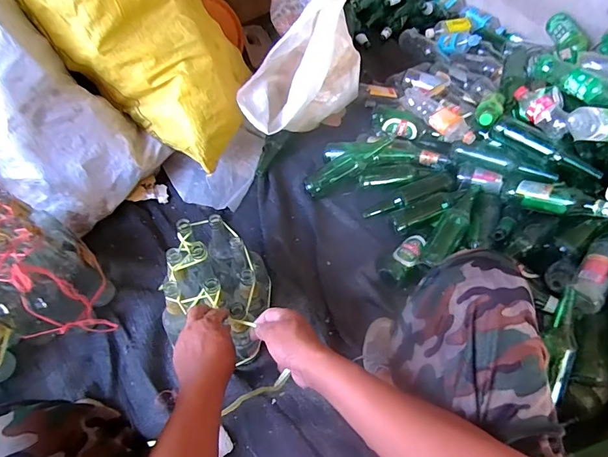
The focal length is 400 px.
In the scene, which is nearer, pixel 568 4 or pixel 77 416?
pixel 77 416

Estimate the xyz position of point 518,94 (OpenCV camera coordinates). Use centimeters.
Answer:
(54.3, -33.9, 101.3)

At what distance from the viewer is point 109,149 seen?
0.969 m

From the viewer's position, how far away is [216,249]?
2.736ft

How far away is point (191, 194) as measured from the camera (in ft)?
3.599

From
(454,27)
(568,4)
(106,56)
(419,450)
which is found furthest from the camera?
(454,27)

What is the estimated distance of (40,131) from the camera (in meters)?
0.870

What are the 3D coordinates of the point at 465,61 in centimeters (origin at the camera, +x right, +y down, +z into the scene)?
(53.4, -55.2, 132.3)

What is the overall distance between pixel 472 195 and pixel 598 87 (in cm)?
36.3

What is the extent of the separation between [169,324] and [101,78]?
62.3 centimetres

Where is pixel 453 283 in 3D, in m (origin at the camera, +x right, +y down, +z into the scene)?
(0.168, 0.062, 0.451)

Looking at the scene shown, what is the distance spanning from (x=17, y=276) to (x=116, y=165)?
1.241 ft

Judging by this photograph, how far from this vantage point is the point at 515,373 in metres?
0.402

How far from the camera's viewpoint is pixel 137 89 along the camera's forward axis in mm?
958

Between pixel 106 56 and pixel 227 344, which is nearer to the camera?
pixel 227 344

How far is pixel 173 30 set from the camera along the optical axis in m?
0.946

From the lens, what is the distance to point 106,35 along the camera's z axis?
2.870 feet

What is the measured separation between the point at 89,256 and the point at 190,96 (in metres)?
0.446

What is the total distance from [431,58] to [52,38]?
1118 mm

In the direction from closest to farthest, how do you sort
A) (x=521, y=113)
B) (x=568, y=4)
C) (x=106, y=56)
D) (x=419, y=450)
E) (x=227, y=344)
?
(x=419, y=450) → (x=227, y=344) → (x=106, y=56) → (x=521, y=113) → (x=568, y=4)

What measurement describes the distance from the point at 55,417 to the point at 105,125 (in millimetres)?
757

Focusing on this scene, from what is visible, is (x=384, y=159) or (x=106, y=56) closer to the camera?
(x=106, y=56)

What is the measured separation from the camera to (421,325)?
473 millimetres
